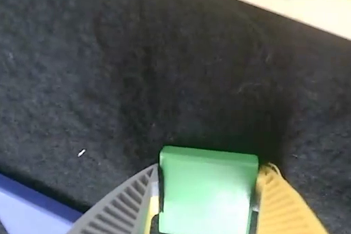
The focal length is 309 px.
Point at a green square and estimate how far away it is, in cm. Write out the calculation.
Position in the image: (208, 199)
Edge pixels: (162, 189), (250, 200)
Size in pixels = √((250 − 162)² + (200 − 189)²) = 89 px
True size ≈ 3.6 cm
Distance = focal length × true size ÷ size in pixels = 309 × 3.6 ÷ 89 = 12.5 cm
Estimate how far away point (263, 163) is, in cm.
12.5
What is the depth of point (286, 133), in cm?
11.8
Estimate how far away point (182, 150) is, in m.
0.124
